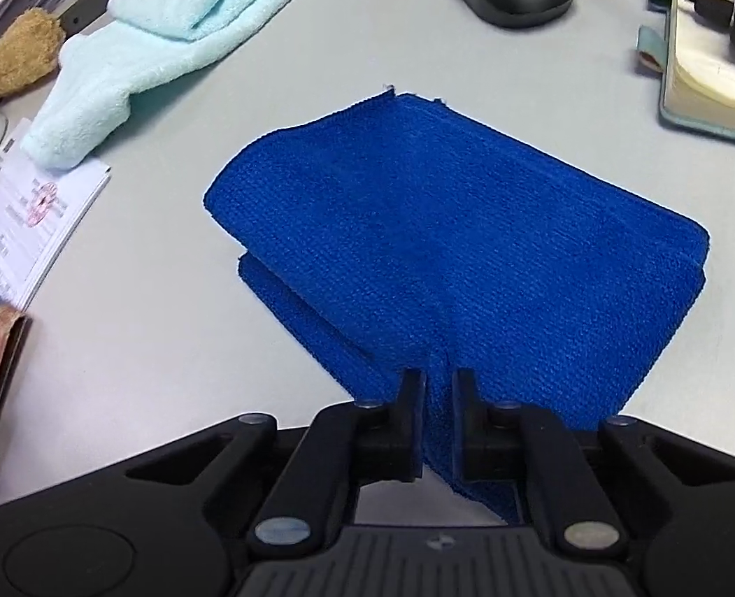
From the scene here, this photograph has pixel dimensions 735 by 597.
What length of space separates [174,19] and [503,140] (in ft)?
0.86

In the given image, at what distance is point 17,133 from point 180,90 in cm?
21.4

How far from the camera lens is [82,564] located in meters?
0.05

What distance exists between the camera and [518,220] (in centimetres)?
17.1

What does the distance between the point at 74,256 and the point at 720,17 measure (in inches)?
14.87

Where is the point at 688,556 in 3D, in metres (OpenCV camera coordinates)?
(0.034, 0.030, 0.045)

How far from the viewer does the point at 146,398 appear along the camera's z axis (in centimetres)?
22.9

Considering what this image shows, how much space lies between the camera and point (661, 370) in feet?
0.53

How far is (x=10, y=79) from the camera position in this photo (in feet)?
1.33

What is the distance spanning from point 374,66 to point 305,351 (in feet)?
0.53

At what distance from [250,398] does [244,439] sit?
131mm

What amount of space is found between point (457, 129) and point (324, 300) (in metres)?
0.09

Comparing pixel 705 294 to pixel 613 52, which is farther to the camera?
pixel 613 52

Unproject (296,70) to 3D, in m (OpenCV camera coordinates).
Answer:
(-0.045, -0.134, 0.288)

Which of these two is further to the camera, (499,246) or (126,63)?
(126,63)

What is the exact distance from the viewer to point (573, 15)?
9.54 inches

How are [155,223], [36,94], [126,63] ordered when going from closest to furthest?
[155,223]
[126,63]
[36,94]

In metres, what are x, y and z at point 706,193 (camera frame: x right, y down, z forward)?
(0.140, -0.042, 0.181)

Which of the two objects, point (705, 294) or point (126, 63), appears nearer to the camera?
point (705, 294)

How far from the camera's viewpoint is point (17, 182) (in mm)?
350

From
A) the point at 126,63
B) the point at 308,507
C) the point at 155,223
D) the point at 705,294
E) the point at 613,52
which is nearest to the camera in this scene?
the point at 308,507

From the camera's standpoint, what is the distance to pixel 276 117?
27.6 cm

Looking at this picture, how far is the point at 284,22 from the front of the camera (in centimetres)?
31.7
